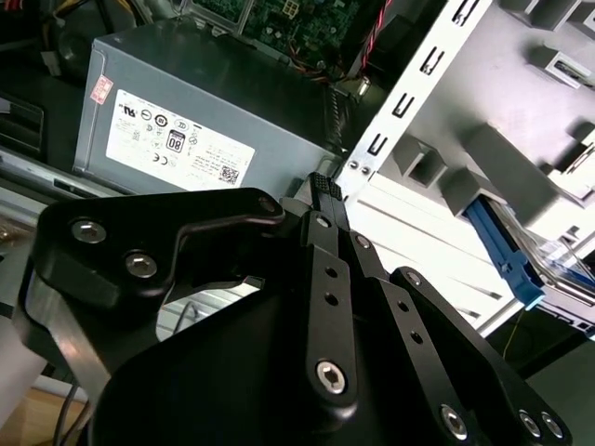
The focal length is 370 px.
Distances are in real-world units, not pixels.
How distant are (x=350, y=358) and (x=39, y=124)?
221 millimetres

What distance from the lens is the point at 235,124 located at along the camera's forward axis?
7.76 inches

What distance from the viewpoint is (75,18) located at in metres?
0.306

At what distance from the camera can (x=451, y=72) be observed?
32.0cm

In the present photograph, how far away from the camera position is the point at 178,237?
0.084 m

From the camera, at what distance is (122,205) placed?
8.5 cm

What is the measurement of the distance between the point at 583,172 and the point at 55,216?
0.427m

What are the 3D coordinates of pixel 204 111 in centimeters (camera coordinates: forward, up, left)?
(19.5, 5.8, 4.8)

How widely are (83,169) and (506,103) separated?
1.133ft

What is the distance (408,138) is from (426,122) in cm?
2.2

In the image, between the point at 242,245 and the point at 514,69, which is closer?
the point at 242,245

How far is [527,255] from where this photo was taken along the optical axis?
10.80 inches

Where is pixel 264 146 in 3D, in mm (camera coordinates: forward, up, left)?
(203, 41, 18)

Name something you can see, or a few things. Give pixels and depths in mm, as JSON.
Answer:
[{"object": "grey power-supply box", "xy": [205, 139], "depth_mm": 203}, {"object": "disk", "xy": [507, 254], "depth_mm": 285}]

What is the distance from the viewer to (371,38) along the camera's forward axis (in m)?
0.163

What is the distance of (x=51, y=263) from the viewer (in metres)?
0.068

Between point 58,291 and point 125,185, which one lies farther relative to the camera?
point 125,185

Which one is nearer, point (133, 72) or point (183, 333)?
point (183, 333)
